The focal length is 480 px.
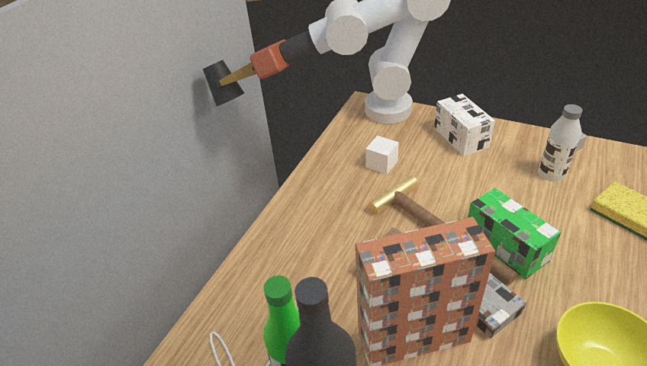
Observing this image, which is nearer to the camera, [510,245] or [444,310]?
[444,310]

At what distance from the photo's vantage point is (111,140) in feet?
3.080

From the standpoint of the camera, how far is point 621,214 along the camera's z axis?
0.832 meters

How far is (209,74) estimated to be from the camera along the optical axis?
106.2cm

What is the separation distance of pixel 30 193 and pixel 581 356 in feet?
2.952

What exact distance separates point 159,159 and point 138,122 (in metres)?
0.113

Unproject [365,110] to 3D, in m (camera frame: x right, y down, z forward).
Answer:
(0.100, -0.176, 1.152)

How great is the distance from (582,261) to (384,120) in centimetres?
50.9

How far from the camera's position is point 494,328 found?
0.688 meters

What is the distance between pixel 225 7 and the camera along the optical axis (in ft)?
3.789

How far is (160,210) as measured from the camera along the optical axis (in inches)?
44.26

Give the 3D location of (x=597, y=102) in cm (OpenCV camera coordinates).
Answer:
(125.0, -36.8, 218.3)

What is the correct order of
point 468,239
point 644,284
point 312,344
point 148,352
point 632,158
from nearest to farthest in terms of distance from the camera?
point 312,344 → point 468,239 → point 644,284 → point 632,158 → point 148,352

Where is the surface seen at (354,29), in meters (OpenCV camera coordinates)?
(0.062, -0.307, 0.955)

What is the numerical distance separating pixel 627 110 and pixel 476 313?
192.7 cm

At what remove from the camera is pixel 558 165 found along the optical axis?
91.3 centimetres

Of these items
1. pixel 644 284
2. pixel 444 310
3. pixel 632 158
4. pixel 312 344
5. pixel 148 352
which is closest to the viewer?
pixel 312 344

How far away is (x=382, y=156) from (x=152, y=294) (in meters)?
0.666

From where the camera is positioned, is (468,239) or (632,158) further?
(632,158)

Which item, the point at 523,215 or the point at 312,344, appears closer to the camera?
the point at 312,344

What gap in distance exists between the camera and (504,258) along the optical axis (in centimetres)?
79.8

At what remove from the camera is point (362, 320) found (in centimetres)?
65.6

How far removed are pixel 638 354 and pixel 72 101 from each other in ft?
3.185
